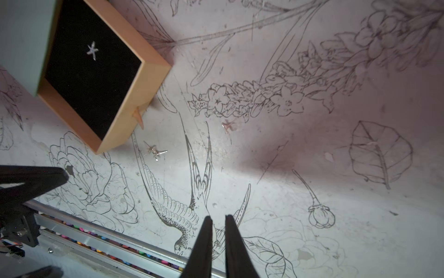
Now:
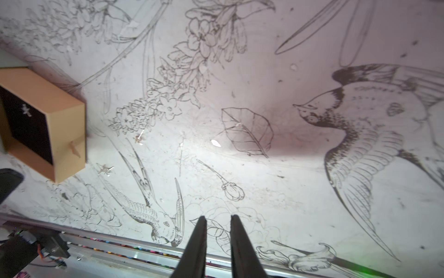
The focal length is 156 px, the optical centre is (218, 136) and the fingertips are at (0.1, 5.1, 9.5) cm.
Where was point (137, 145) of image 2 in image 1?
[217, 134]
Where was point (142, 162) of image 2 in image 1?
[212, 155]
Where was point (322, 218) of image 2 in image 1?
[421, 271]
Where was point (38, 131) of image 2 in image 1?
[97, 81]
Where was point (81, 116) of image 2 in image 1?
[160, 80]
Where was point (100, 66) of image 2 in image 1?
[217, 28]
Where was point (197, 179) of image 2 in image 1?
[279, 192]
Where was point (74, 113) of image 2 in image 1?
[159, 73]
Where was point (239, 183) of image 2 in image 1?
[335, 209]
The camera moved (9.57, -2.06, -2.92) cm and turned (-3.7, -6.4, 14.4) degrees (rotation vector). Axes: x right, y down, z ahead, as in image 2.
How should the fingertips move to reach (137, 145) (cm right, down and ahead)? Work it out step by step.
Match in image 1: (217, 134)
Lens distortion: small
Without the rotation = (217, 134) rotated by (3.7, 6.4, -14.4) degrees = (233, 122)
Parallax in x = 233 - 137 = 96 px
Pixels from centre = 233 - 218 = 15 px
Depth = (focal length * move right - pixels from centre * move ahead) / parallax = (156 * 9.57 - 15 * (-2.92)) / 96 = (1492.92 - (-43.8)) / 96 = 1536.72 / 96 = 16.0 cm
Right of the camera = (x - centre x) * depth / focal length = (137 - 218) * 16.0 / 156 = -8.3 cm
Down from the camera = (y - centre y) * depth / focal length = (145 - 136) * 16.0 / 156 = 0.9 cm
Offset = (right, down, depth) - fingertips = (-8.3, 0.9, 16.0) - (0.1, 5.1, 9.5) = (-8.4, -4.2, 6.5) cm
Is that point where the fingertips would close? no
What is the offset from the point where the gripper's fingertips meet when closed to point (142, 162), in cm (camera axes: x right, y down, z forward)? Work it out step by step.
Match in image 1: (212, 155)
Lens distortion: small
Without the rotation = (212, 155) rotated by (3.7, 6.4, -14.4) degrees = (233, 144)
Parallax in x = 233 - 142 = 91 px
Pixels from centre = 233 - 218 = 15 px
Depth = (focal length * move right - pixels from centre * move ahead) / parallax = (156 * 9.57 - 15 * (-2.92)) / 91 = (1492.92 - (-43.8)) / 91 = 1536.72 / 91 = 16.9 cm
Right of the camera ≈ -8.2 cm
Down from the camera ≈ 2.6 cm
Offset = (right, down, depth) - fingertips = (-8.2, 2.6, 16.9) - (0.1, 5.1, 9.5) = (-8.3, -2.5, 7.4) cm
Is that point where the fingertips would close? no
